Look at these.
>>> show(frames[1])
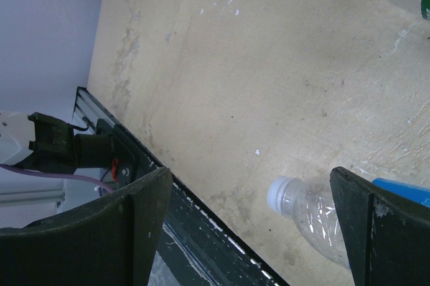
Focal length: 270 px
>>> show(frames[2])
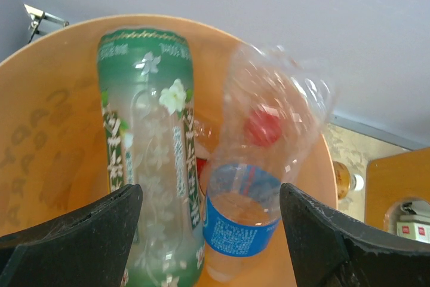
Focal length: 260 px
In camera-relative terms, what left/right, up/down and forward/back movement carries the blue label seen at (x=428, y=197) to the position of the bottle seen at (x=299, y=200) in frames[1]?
6.1 cm left, 1.2 cm down and 5.0 cm forward
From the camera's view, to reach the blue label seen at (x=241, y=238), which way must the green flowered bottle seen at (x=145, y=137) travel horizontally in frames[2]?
right
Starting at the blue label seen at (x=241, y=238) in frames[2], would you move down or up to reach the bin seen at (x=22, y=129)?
up
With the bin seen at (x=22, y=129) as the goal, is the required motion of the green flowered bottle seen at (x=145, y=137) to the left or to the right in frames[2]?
left
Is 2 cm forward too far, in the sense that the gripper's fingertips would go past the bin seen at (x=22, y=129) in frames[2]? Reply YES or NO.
NO
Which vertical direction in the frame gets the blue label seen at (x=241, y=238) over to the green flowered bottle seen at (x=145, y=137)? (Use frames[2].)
up
